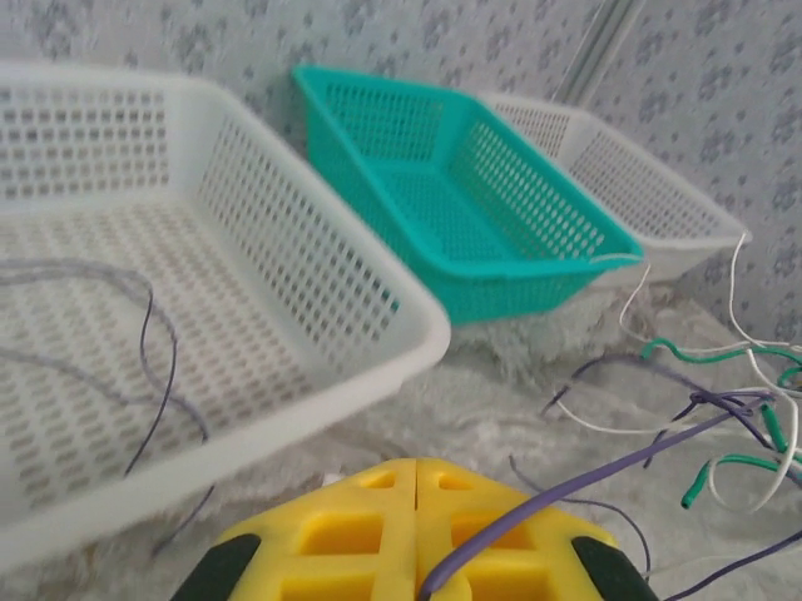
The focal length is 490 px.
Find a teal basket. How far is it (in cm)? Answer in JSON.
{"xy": [496, 231], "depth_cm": 60.7}
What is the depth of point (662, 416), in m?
0.468
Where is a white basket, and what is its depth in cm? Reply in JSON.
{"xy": [148, 174], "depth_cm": 43.3}
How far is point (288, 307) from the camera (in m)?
0.382
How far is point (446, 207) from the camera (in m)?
0.621
